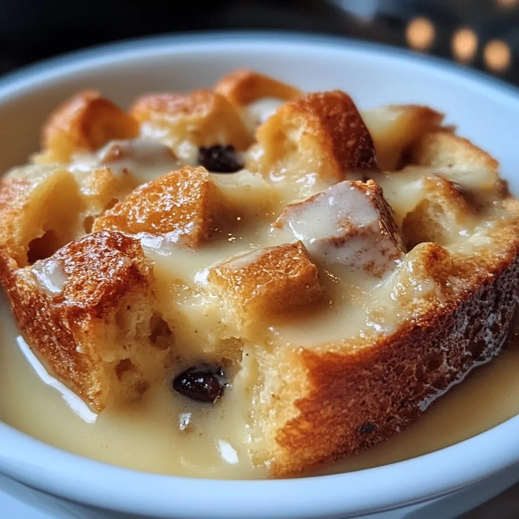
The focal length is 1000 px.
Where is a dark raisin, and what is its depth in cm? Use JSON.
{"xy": [200, 383], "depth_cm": 22.5}
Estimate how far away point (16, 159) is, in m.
0.319
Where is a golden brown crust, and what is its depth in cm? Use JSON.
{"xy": [172, 209], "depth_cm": 23.5}
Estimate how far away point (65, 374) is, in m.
0.229
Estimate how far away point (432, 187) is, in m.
0.246
